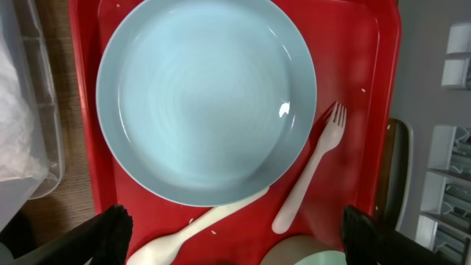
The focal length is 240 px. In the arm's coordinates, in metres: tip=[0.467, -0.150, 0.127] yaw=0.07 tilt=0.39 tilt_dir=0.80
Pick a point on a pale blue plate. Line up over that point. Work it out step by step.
Pale blue plate: pixel (207, 91)
Where the gripper would land: (192, 143)
Gap right in the image ≈ 0.014 m
Gap up in the image ≈ 0.046 m
Image right, in the arm's axes = (cos(yaw), sin(yaw)) = (cos(0.07), sin(0.07)) = (0.998, 0.070)
Image up, in the arm's axes = (-sin(yaw), cos(yaw)) = (-0.070, 0.998)
Move = gap right · image right + gap up · image up = 0.014 · (0.998, 0.070) + 0.046 · (-0.070, 0.998) = (0.011, 0.047) m
Target = tip + move = (0.467, -0.150) + (0.011, 0.047) = (0.478, -0.103) m
Length of the move = √(0.011² + 0.047²) = 0.048 m
Already lined up (within 0.02 m)? 0.048 ≥ 0.02, so no
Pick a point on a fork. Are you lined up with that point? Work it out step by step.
Fork: pixel (331, 136)
Where the gripper would land: (192, 143)
Gap right in the image ≈ 0.145 m
Gap up in the image ≈ 0.001 m
Image right, in the arm's axes = (cos(yaw), sin(yaw)) = (cos(0.07), sin(0.07)) = (0.998, 0.070)
Image up, in the arm's axes = (-sin(yaw), cos(yaw)) = (-0.070, 0.998)
Move = gap right · image right + gap up · image up = 0.145 · (0.998, 0.070) + 0.001 · (-0.070, 0.998) = (0.145, 0.011) m
Target = tip + move = (0.467, -0.150) + (0.145, 0.011) = (0.612, -0.139) m
Length of the move = √(0.145² + 0.011²) = 0.145 m
Lined up (within 0.02 m)? 0.145 ≥ 0.02, so no
